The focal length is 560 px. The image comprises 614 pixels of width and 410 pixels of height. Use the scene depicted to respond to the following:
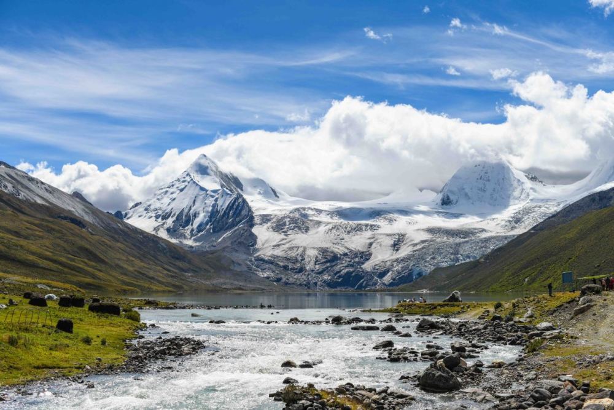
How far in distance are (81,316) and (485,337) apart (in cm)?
5444

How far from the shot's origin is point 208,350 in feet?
212

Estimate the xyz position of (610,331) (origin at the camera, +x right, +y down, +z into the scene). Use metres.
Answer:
(30.01, 12.44, 55.12)

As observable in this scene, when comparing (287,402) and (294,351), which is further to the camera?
(294,351)

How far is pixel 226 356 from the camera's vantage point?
198 ft

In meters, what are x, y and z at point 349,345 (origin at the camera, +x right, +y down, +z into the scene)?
(5.36, 17.92, 71.06)

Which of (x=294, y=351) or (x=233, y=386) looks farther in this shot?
(x=294, y=351)

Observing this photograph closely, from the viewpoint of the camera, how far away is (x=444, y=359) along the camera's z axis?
161 ft

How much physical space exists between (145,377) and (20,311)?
30.8 meters

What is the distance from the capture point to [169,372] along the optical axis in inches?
1934

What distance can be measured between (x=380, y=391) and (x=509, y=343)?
3124 centimetres

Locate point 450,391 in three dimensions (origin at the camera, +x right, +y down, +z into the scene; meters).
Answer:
(10.58, 13.71, 40.97)

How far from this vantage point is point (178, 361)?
55.5 meters

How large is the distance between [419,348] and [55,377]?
1561 inches

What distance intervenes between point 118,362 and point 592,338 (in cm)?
4479

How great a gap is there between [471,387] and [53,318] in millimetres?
50219

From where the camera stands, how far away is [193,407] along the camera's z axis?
123 ft

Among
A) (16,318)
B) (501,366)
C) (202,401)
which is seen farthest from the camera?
(16,318)

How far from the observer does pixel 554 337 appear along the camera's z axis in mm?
58312

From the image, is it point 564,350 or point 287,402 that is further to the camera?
point 564,350

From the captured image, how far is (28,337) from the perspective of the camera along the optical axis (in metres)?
49.7

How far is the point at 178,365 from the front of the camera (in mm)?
52875

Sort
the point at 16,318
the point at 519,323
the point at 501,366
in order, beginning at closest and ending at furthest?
the point at 501,366, the point at 16,318, the point at 519,323
